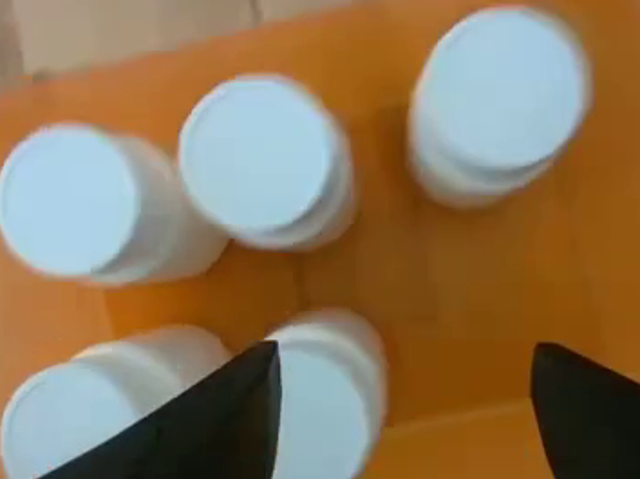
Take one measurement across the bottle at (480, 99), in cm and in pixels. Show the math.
Actual span ≈ 3.5 cm
Endpoints: (424, 69), (565, 146)
Span in pixels = √((565 − 424)² + (146 − 69)²) = 161 px
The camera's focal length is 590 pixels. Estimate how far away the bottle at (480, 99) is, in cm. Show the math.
Depth = focal length × actual span / span in pixels = 590 × 3.5 / 161 = 12.8 cm
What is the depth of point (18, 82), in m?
0.211
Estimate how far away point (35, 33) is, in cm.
21.0
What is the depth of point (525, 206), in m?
0.199
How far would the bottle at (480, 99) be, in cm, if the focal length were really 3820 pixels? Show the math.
Depth = focal length × actual span / span in pixels = 3820 × 3.5 / 161 = 83.0 cm
